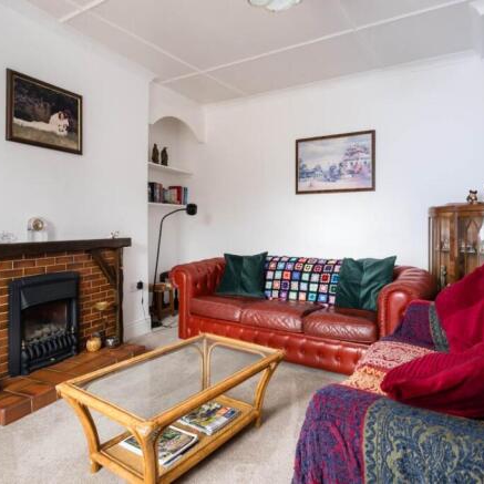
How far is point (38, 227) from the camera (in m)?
2.200
